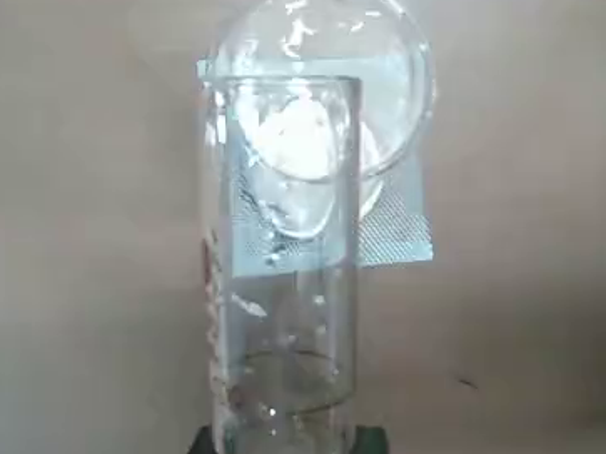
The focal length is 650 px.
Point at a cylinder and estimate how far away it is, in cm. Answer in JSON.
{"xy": [279, 134], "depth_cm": 11.0}
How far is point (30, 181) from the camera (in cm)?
48.4
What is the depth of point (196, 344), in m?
0.475
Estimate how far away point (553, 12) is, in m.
0.559
